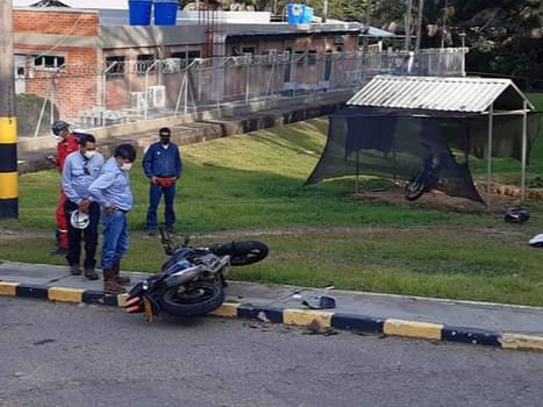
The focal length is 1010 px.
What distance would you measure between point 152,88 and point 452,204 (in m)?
14.5

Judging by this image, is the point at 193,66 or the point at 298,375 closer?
the point at 298,375

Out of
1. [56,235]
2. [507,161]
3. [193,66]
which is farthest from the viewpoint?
[193,66]

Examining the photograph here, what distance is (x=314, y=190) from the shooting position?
2067 cm

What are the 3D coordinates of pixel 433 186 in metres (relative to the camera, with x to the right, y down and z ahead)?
(2.94, -0.31, 18.42)

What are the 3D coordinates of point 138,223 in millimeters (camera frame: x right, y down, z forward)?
(-2066, 317, 15717)

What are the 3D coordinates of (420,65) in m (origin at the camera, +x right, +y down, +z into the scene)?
(7.68, -7.11, 52.12)

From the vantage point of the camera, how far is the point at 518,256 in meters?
12.4

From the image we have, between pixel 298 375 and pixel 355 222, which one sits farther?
pixel 355 222

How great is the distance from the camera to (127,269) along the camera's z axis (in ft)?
39.6

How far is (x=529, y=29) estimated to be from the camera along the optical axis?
66116 millimetres

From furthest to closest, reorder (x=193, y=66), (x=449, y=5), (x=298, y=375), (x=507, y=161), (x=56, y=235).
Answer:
(x=449, y=5)
(x=193, y=66)
(x=507, y=161)
(x=56, y=235)
(x=298, y=375)

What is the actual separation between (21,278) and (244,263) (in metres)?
2.74

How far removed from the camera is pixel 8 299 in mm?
11143

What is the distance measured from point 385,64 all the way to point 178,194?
111ft

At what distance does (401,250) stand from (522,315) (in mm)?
3438

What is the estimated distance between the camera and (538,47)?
219 feet

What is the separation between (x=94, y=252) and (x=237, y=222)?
14.4ft

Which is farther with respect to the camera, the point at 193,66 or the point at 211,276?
the point at 193,66

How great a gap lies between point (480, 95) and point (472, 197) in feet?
6.49

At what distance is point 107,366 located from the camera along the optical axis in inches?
326

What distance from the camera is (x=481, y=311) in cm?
977

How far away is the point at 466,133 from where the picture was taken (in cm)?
1887
